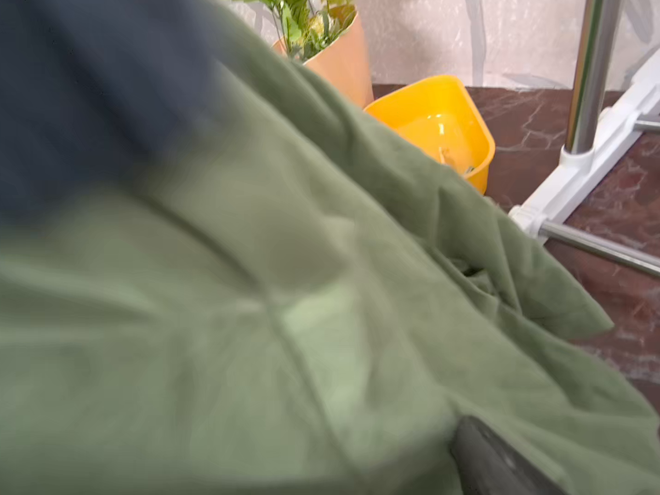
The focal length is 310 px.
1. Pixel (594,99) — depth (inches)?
11.8 inches
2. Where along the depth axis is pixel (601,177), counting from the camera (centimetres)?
37.3 centimetres
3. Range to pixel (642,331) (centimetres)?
28.5 centimetres
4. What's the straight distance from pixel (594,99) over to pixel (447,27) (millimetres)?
350 millimetres
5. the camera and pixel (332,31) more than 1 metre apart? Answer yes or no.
No
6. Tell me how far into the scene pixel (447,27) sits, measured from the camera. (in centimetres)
56.1 centimetres
